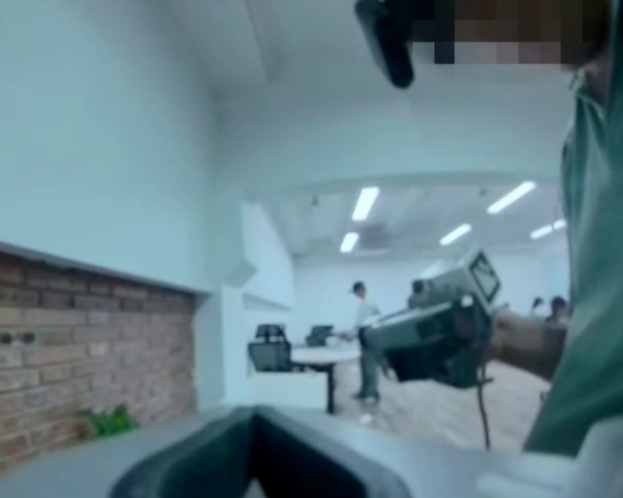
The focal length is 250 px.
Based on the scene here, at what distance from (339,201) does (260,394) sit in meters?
3.513

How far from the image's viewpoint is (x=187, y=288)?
1.201m

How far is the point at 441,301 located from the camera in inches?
11.66

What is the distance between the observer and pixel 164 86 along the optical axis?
1.072 meters

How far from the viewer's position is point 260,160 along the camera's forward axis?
177.0 cm

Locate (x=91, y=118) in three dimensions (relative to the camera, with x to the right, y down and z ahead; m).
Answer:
(-0.664, -0.451, 0.587)

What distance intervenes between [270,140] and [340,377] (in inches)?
161.67

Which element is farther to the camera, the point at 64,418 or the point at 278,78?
the point at 278,78

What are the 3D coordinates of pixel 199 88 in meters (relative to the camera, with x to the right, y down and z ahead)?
(-0.720, -1.160, 1.547)

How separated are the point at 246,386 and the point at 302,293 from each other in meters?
4.607

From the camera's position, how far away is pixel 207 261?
1436 mm

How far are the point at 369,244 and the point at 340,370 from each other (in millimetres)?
3059

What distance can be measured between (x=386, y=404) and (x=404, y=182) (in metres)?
2.706

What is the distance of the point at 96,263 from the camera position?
1.894 feet

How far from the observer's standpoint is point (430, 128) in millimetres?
1836

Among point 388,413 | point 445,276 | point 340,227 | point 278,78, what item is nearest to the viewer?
point 445,276

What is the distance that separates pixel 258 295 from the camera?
2.684 meters

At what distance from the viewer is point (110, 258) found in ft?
2.097

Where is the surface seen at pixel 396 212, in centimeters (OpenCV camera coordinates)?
(171.5, -73.6, 524.1)

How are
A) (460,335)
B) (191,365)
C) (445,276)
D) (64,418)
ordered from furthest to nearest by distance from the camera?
1. (191,365)
2. (64,418)
3. (445,276)
4. (460,335)

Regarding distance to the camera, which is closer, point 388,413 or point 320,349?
point 388,413

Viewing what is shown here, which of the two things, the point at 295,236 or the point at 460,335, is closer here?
the point at 460,335

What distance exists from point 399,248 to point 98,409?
6.484m
